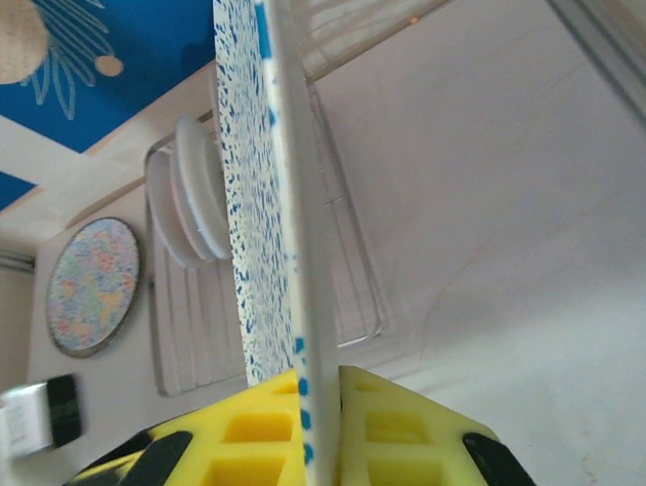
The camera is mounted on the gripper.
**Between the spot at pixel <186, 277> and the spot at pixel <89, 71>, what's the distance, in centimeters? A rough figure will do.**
35

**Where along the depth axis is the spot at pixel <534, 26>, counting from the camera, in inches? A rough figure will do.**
21

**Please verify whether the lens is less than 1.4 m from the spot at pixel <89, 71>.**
Yes.

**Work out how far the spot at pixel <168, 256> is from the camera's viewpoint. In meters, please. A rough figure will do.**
0.72

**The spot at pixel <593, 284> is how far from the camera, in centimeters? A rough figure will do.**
42

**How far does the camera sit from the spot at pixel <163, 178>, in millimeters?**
533

